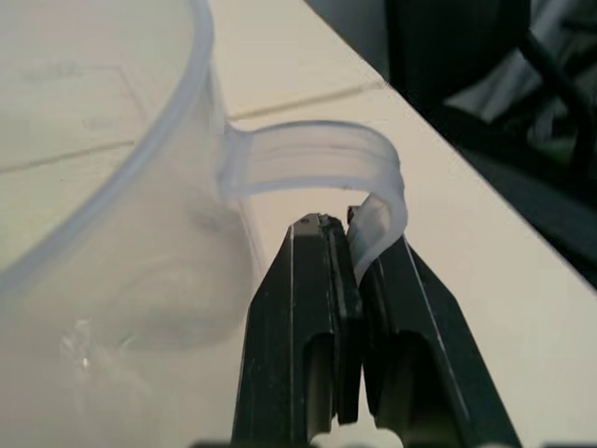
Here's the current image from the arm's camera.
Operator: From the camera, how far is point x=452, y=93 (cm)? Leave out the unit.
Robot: 80.6
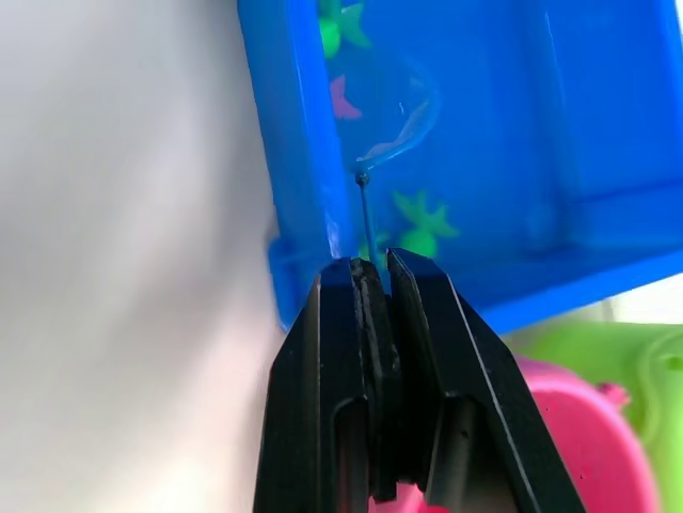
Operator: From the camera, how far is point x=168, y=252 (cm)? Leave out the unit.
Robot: 16.6
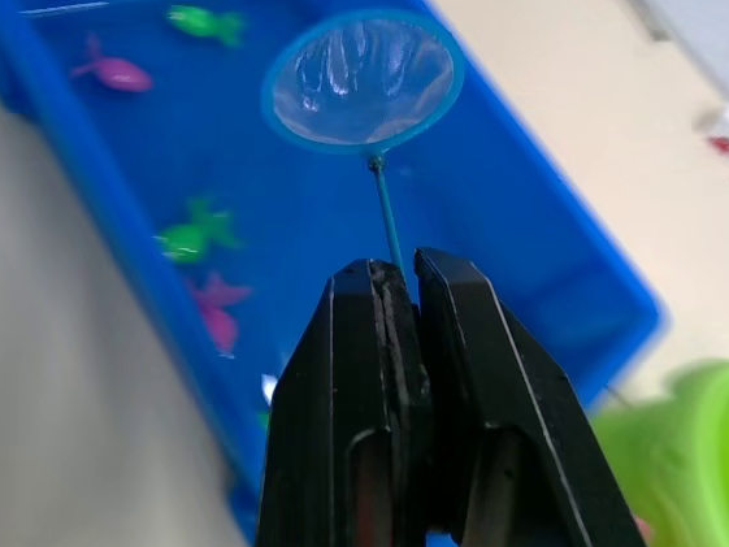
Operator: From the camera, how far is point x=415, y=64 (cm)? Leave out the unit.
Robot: 18.4
